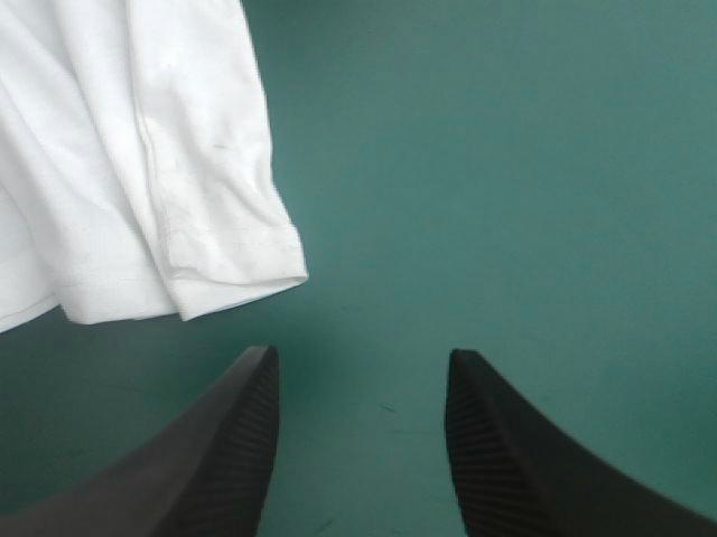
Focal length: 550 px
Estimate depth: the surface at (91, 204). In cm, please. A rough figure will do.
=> roughly 22 centimeters
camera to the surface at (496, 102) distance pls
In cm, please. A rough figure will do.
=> roughly 28 centimeters
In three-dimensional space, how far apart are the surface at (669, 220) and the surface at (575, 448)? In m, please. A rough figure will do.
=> roughly 0.25 meters
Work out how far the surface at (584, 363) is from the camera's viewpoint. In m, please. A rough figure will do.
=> roughly 0.27 meters
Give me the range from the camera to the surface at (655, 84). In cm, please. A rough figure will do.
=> roughly 30 centimeters
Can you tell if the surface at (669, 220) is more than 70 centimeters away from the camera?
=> no
